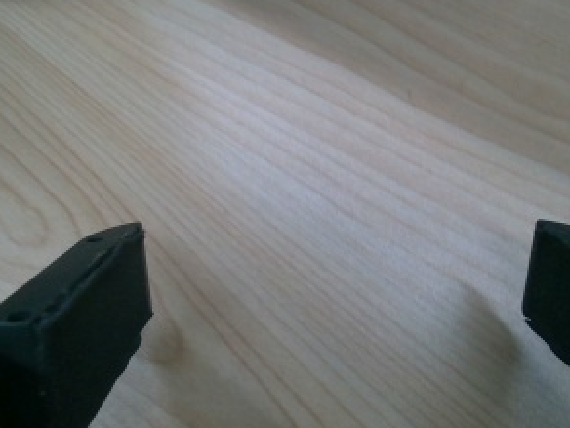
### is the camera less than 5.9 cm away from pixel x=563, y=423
No

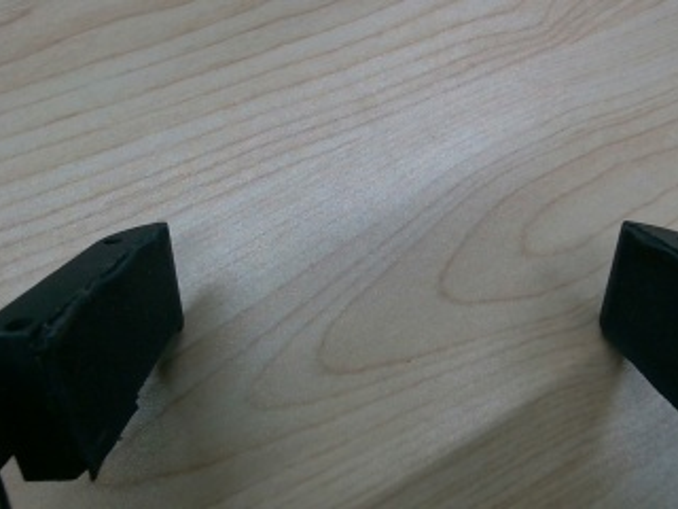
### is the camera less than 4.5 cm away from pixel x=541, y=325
No

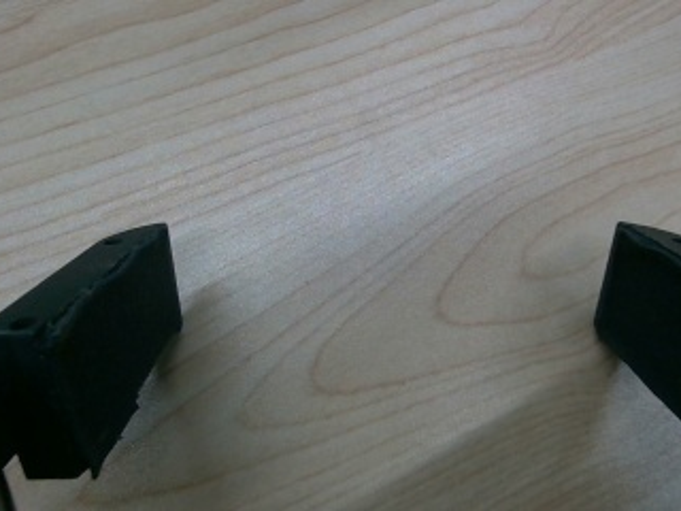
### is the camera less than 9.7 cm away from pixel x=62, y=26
No

